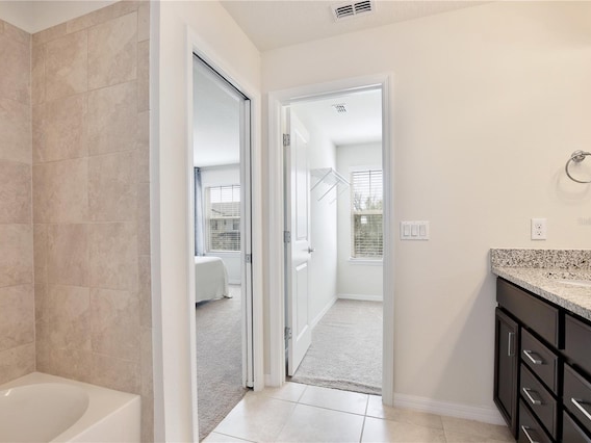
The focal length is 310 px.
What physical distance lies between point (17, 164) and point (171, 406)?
1.43 m

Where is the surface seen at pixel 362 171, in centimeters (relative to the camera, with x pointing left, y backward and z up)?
(-109, -508, 82)

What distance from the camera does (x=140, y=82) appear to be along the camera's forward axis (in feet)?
4.46

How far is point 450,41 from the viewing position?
76.0 inches

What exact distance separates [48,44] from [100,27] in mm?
375

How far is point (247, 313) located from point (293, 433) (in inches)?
30.5

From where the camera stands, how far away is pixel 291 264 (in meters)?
2.42

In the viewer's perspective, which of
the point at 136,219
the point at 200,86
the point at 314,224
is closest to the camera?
the point at 136,219

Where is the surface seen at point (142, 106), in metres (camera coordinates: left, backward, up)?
(0.69, -1.36, 0.52)

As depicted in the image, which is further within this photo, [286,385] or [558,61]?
[286,385]

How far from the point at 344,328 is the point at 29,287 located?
2987 millimetres

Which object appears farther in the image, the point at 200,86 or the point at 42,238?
the point at 200,86

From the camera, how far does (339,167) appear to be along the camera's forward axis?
16.9 feet

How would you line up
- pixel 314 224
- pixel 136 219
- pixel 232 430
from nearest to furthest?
pixel 136 219
pixel 232 430
pixel 314 224

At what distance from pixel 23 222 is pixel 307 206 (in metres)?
2.04

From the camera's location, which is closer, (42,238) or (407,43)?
(42,238)

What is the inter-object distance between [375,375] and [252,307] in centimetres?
114

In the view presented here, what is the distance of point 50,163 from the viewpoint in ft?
5.10

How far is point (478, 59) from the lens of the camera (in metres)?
1.89

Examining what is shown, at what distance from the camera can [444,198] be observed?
195 cm

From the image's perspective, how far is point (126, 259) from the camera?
139 cm

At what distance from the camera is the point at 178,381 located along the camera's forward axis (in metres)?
1.39

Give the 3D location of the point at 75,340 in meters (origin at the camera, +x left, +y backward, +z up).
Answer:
(1.12, -1.51, -0.60)
